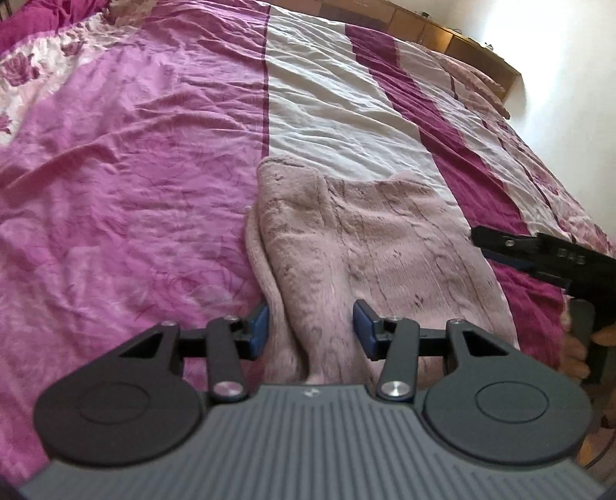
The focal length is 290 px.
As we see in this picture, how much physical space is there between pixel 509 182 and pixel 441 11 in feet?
9.65

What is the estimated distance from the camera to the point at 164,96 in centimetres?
36.3

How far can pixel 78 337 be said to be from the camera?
0.460 ft

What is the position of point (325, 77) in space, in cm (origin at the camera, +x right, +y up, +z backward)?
(3.0, 36.3, -58.2)

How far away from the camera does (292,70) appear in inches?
20.83

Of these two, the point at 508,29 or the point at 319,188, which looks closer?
the point at 319,188

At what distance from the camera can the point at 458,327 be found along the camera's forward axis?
0.280 feet

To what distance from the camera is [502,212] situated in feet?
1.40

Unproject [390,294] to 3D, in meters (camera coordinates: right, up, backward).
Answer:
(0.055, -0.041, -0.192)

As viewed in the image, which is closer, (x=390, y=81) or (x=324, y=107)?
(x=324, y=107)

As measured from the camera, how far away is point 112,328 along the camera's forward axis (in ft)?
0.52

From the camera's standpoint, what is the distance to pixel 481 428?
0.04m

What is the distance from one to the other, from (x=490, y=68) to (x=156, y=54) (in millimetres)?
2363

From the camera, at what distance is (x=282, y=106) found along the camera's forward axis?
0.43 m

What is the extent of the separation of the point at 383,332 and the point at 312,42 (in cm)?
87.2

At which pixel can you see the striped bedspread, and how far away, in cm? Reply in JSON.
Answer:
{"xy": [127, 173], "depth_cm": 25.8}

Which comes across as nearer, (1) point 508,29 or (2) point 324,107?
(2) point 324,107
